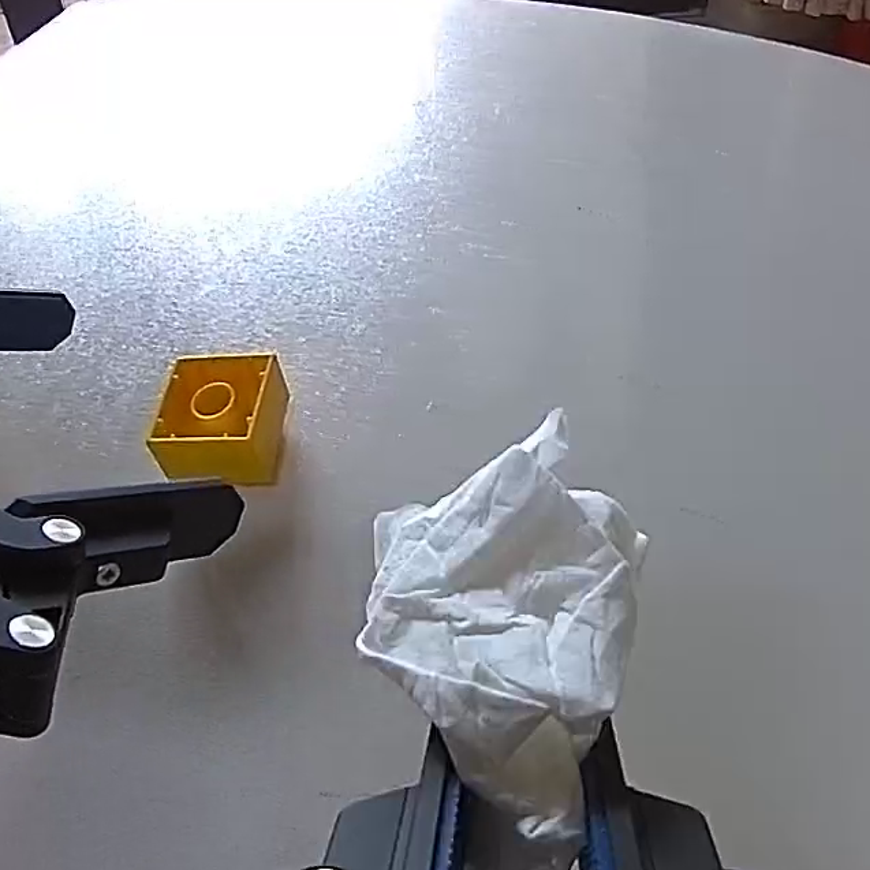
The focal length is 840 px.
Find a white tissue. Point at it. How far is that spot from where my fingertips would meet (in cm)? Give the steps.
Where the fingertips would meet: at (522, 759), depth ~ 12.9 cm
White tissue: at (501, 600), depth ~ 11.1 cm
Ahead = object depth - fingertip depth = 11.1 - 12.9 = -1.8 cm
Right of the fingertips ~ -0.3 cm
Down from the fingertips ~ -2.7 cm
Total distance = sqrt(ahead**2 + right**2 + down**2) = sqrt((-1.8)**2 + (-0.3)**2 + (-2.7)**2) = 3.3 cm
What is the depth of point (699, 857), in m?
0.09
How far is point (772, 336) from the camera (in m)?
0.25
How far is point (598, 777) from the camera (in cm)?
10.0
